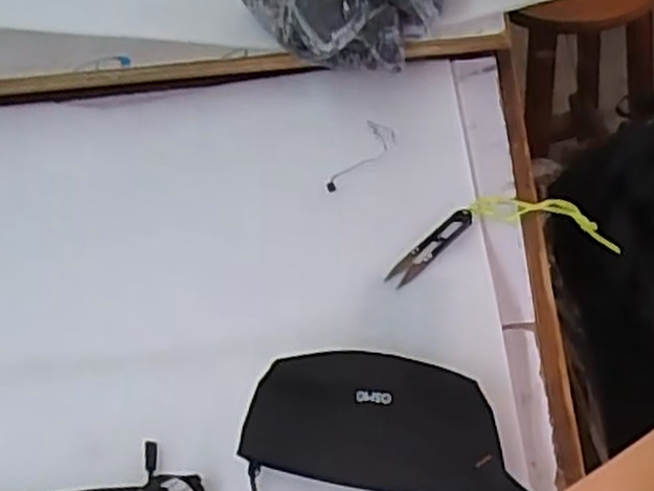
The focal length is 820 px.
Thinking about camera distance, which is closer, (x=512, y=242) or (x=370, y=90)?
(x=512, y=242)

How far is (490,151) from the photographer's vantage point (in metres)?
0.797

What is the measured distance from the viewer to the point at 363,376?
0.600 metres

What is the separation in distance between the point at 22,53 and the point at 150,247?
0.925 ft

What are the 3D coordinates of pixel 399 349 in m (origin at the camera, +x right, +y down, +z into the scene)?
(0.055, 0.078, 0.614)

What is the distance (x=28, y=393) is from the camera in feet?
2.352

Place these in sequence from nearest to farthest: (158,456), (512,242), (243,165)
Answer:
(158,456), (512,242), (243,165)

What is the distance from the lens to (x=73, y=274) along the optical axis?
2.568 feet

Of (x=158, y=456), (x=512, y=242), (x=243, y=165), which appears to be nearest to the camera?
(x=158, y=456)

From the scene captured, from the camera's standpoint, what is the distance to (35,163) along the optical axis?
82.6 cm

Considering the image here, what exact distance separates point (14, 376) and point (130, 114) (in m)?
0.286

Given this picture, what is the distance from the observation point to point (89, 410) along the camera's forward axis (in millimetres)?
689

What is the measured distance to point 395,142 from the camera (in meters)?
0.795

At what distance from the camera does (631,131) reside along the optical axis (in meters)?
0.976

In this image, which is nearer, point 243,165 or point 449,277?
point 449,277

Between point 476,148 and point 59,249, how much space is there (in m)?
0.403

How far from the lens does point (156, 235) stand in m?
0.791

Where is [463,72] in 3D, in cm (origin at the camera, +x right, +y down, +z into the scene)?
(14.4, -18.1, 85.1)

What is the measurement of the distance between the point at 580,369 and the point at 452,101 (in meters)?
0.303

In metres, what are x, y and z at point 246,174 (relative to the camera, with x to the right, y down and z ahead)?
(-0.075, -0.069, 0.805)

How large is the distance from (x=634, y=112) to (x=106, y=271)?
27.08 inches

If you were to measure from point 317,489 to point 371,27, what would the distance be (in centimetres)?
44.8

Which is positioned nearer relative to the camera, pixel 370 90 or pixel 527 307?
pixel 527 307
